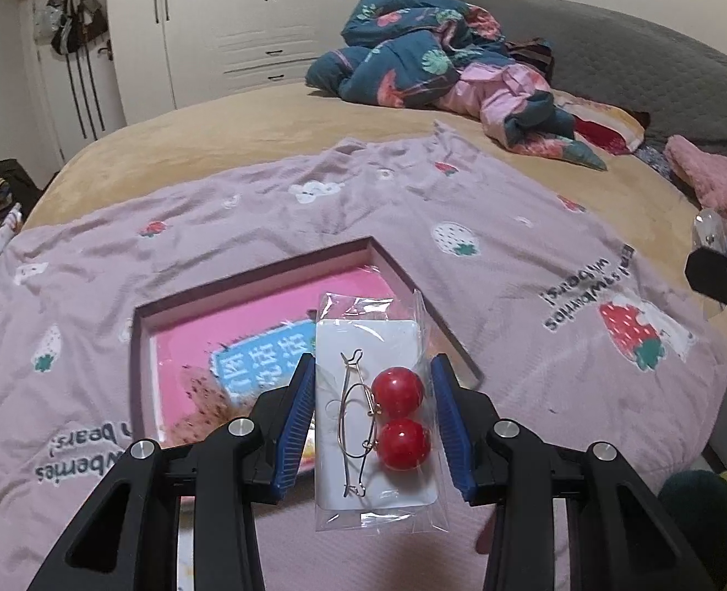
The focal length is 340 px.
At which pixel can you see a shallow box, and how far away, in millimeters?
(284, 284), 394 millimeters

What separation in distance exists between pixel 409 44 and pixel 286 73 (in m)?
1.644

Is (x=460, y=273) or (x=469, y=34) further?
(x=469, y=34)

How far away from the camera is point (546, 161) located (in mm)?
735

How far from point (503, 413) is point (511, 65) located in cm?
92.4

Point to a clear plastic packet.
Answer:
[377, 416]

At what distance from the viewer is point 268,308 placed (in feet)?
1.227

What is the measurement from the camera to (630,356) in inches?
11.90

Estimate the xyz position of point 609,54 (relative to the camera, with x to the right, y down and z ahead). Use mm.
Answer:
(1076, -1048, 895)

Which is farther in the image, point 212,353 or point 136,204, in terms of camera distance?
point 136,204

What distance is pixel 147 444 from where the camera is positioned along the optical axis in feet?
0.216

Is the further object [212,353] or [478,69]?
[478,69]

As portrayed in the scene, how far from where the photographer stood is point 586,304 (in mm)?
370

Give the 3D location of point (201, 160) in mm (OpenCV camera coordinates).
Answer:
(-403, -329, 723)

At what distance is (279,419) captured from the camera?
0.083 meters

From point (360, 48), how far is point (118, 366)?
130.5cm

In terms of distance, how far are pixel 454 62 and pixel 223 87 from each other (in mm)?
1884

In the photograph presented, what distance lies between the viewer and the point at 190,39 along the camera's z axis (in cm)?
162.2

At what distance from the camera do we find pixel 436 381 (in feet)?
0.351
